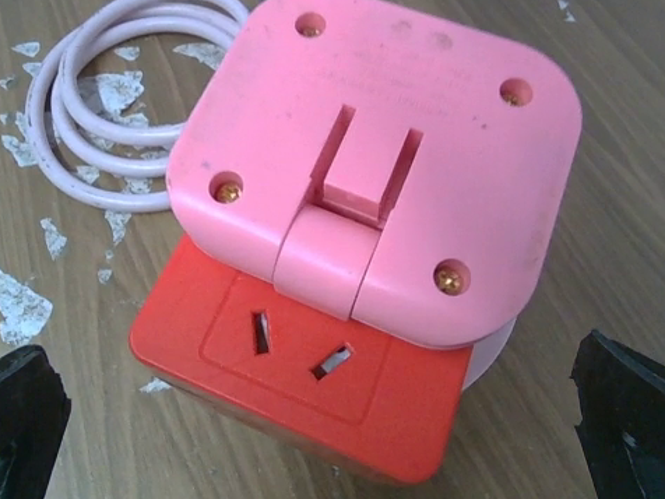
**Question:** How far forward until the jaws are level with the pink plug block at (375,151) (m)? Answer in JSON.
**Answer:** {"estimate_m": 0.016}

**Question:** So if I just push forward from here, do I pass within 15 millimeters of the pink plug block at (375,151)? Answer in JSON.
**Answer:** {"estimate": false}

